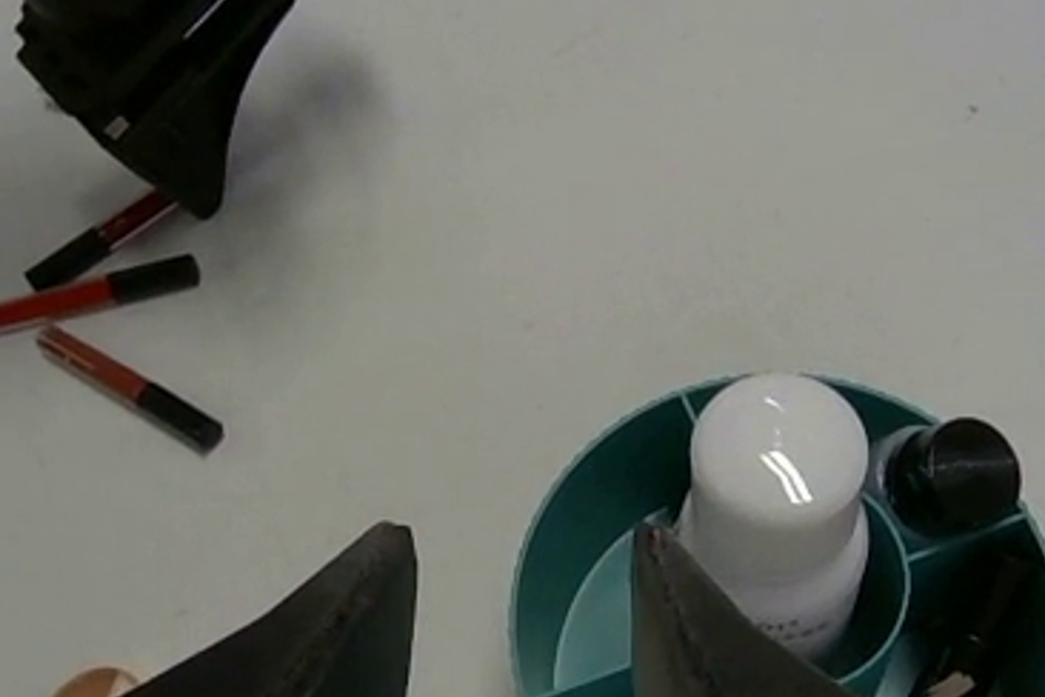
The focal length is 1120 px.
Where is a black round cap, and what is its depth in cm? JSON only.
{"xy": [955, 469], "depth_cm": 29.1}
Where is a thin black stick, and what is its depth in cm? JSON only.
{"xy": [963, 669], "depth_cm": 30.7}
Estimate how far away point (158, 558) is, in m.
0.439
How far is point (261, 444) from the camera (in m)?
0.460
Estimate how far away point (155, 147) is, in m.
0.470
